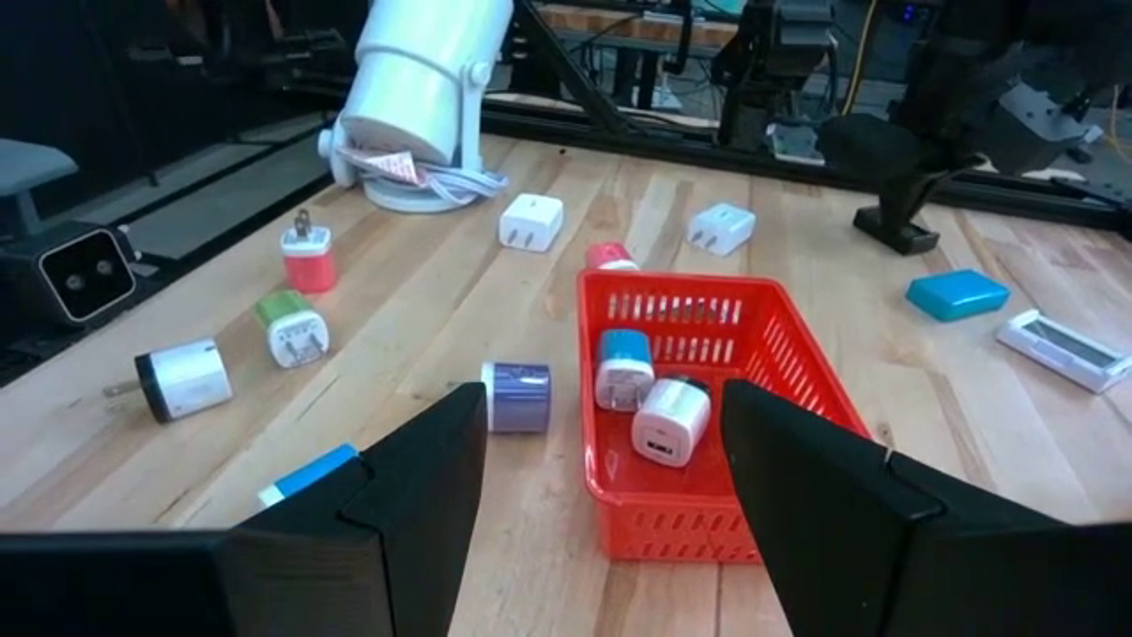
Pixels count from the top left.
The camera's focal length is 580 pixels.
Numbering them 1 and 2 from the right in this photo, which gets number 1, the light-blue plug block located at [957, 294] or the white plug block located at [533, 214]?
the light-blue plug block
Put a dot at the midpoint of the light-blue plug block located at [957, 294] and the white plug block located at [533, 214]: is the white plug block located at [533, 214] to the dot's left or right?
left
